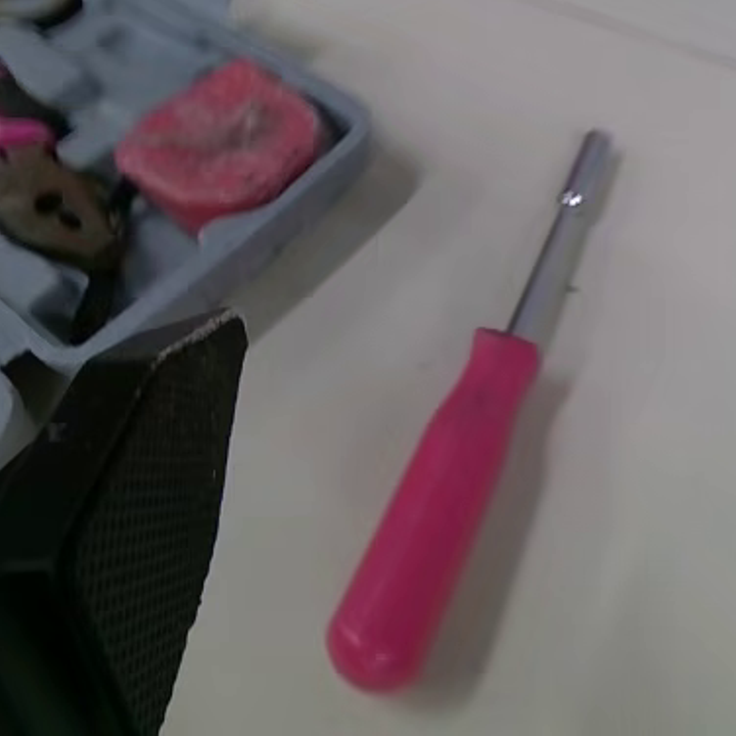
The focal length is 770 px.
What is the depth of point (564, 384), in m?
0.207
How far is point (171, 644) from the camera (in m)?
0.073
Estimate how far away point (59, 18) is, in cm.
31.2
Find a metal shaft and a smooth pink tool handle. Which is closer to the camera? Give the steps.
Metal shaft: at (545, 290), depth ~ 22.7 cm
Smooth pink tool handle: at (388, 617), depth ~ 16.0 cm
Compare the depths: 16.0 < 22.7
Closer to the camera: smooth pink tool handle
